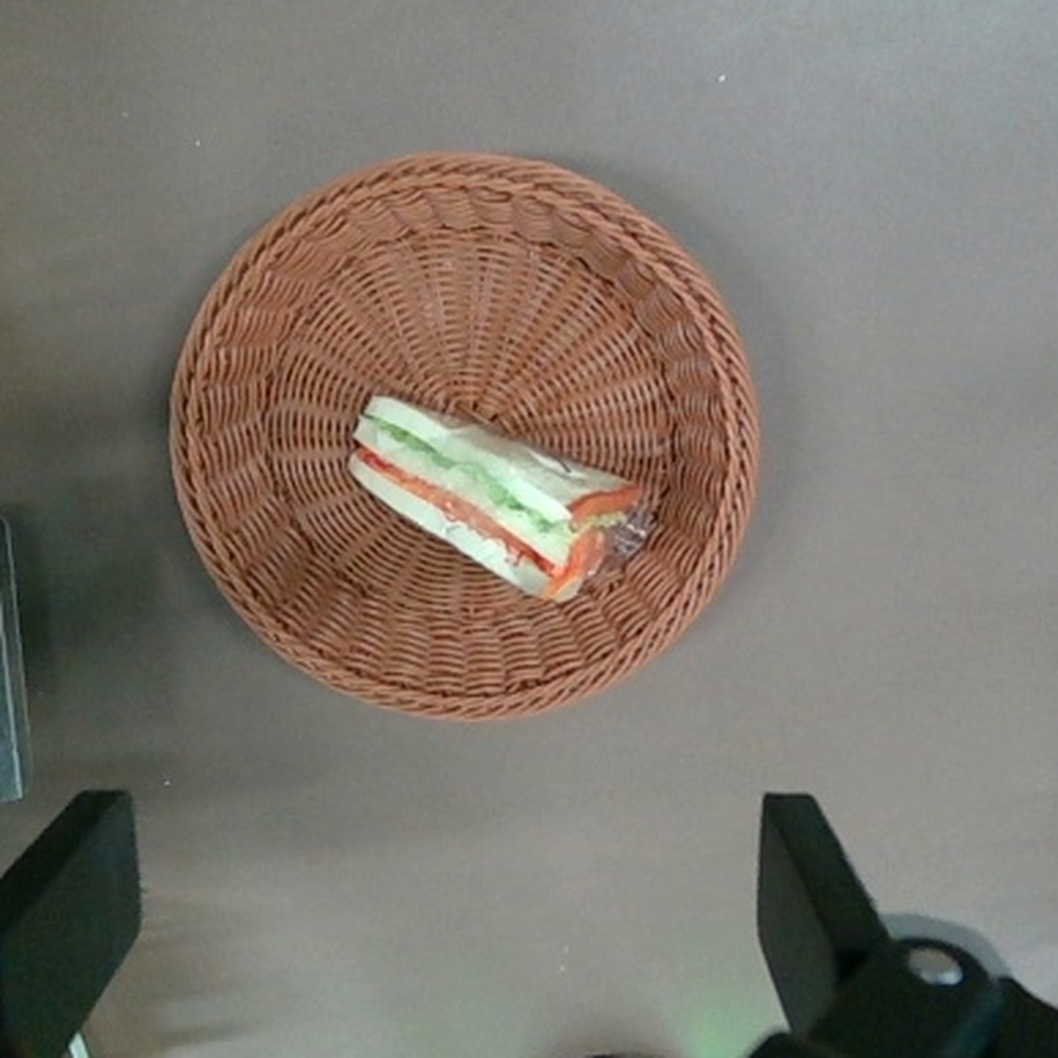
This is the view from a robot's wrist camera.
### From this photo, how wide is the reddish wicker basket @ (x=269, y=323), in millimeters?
294

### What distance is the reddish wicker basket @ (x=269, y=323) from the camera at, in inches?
21.4

